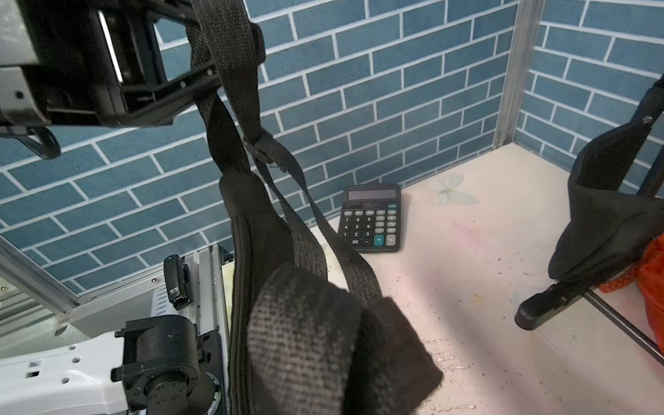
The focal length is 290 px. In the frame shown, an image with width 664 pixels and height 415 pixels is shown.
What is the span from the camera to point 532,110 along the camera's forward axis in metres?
0.66

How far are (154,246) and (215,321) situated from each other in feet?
0.68

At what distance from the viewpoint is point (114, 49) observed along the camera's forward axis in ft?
0.47

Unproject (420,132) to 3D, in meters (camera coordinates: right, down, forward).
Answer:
(0.194, -0.150, 0.656)

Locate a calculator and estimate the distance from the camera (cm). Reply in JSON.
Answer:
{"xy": [371, 217], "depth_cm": 56.2}

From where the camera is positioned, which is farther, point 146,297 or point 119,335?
point 146,297

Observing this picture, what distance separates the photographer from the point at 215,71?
151 mm

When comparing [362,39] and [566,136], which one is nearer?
[362,39]

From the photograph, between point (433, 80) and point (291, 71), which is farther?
point (433, 80)

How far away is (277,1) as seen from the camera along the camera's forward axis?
446 mm

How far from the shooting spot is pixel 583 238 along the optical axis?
315 millimetres

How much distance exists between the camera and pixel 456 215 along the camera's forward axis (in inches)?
22.13

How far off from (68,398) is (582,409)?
52.5 cm

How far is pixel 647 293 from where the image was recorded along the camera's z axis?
0.29 metres

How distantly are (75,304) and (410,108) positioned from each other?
750mm

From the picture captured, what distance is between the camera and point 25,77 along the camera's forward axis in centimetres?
12.9

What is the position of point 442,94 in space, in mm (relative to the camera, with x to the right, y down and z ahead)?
(228, -214, 626)

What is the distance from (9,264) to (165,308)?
0.24m
